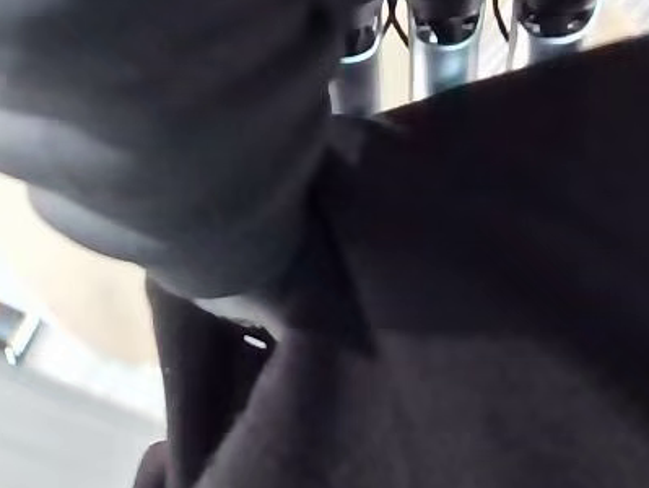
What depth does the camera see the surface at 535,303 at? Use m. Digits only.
0.092
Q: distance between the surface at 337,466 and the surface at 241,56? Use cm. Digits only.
5.9
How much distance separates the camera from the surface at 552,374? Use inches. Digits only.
3.4
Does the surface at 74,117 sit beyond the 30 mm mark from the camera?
Yes
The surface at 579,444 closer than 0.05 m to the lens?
No
